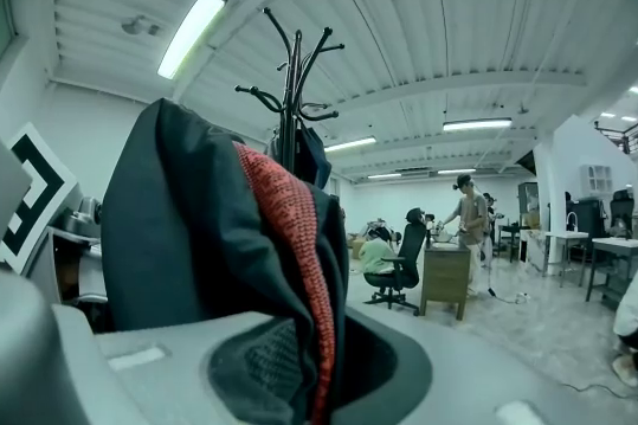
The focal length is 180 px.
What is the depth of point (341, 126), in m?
3.280
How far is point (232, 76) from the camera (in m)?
1.856
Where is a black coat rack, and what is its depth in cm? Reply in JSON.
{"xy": [291, 108], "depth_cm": 44.9}
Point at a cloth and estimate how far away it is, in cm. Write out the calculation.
Pixel: (373, 250)
Opposite edges: (359, 255), (393, 255)
Size in pixels = 393 - 359 = 34 px
Actual size ~ 40.0 cm
Depth = focal length * actual size / size in pixels = 180 * 40.0 / 34 = 211.8 cm
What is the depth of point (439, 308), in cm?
172.9
